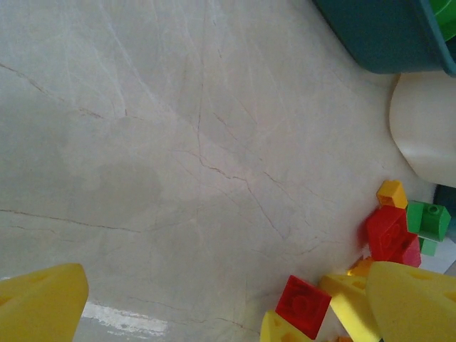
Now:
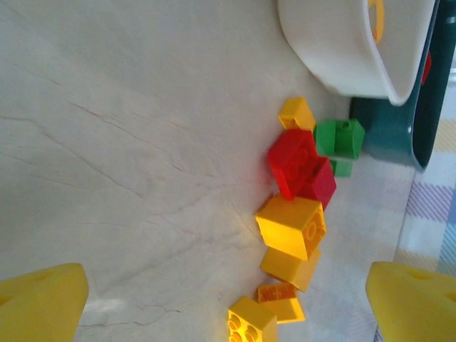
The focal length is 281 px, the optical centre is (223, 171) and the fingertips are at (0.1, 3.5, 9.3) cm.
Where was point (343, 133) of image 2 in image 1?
[430, 216]
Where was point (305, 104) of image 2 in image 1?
[401, 187]
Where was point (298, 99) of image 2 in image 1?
[396, 183]
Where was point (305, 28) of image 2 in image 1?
[412, 133]
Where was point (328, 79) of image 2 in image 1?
[422, 170]
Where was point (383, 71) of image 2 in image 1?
out of view
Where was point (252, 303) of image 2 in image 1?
out of view
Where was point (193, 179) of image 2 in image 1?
[314, 233]
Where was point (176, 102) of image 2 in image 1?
[314, 176]
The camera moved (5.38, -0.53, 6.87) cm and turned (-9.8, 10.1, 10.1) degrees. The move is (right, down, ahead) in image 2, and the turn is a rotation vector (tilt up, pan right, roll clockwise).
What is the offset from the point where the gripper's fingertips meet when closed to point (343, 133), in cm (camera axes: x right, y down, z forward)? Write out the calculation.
Same point in image 1: (430, 216)
Lens distortion: small, but the shift is too small to rely on once the turn is undone
Depth by eye ≈ 26.6 cm
Right of the camera = (x - centre x) * depth / focal length = (343 - 223) * 26.6 / 281 = 11.4 cm
Down from the camera = (y - centre y) * depth / focal length = (133 - 171) * 26.6 / 281 = -3.6 cm
Offset = (right, down, depth) - fingertips = (11.4, -3.6, 26.6) - (0.1, 3.5, 9.3) = (11.3, -7.1, 17.3) cm
Between the fingers? no
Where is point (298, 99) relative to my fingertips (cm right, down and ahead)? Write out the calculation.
Same point in image 1: (396, 183)
Lens distortion: small, but the shift is too small to rely on once the turn is undone
Depth by eye ≈ 22.0 cm
Right of the camera = (x - centre x) * depth / focal length = (298 - 223) * 22.0 / 281 = 5.9 cm
Down from the camera = (y - centre y) * depth / focal length = (99 - 171) * 22.0 / 281 = -5.6 cm
Offset = (right, down, depth) - fingertips = (5.9, -5.6, 22.0) - (0.1, 3.5, 9.3) = (5.8, -9.1, 12.7) cm
Between the fingers? no
